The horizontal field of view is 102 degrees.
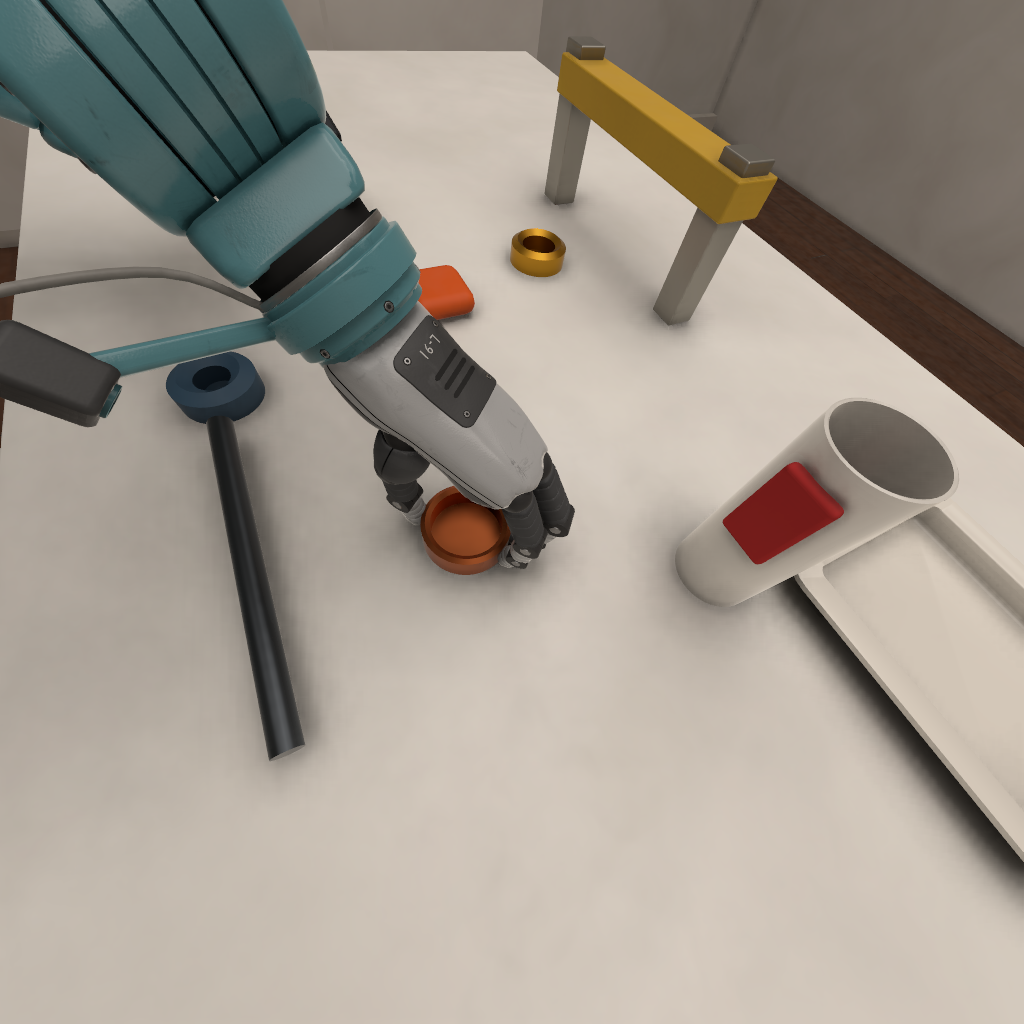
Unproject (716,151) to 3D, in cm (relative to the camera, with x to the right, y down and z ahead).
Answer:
(16.8, -29.7, 33.6)

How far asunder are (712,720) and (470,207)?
0.59m

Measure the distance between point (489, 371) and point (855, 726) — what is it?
36.5 cm

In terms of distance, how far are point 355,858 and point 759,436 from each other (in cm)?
41.2

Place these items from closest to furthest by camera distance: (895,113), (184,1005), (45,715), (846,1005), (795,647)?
(184,1005) → (846,1005) → (45,715) → (795,647) → (895,113)

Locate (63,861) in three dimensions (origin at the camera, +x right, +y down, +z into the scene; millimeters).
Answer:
(-203, 158, 185)

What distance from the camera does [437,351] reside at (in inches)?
6.55

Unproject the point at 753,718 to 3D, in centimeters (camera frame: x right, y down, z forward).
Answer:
(14.6, 12.5, 24.7)

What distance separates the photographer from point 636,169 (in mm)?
608

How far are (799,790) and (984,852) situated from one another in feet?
0.34

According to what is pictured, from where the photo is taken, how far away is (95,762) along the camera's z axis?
203 millimetres

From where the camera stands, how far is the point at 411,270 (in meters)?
0.16

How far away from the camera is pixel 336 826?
0.659ft

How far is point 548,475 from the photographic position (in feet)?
0.68

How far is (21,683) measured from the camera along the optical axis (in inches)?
8.49

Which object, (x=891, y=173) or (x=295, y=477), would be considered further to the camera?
(x=891, y=173)

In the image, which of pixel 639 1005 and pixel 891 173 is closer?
pixel 639 1005

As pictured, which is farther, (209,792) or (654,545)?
(654,545)

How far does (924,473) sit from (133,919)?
0.40 m

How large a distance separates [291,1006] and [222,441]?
28.9cm

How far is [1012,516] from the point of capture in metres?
0.35

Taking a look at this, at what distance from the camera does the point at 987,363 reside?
194.5 centimetres

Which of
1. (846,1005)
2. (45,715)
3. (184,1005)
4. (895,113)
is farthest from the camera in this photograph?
(895,113)
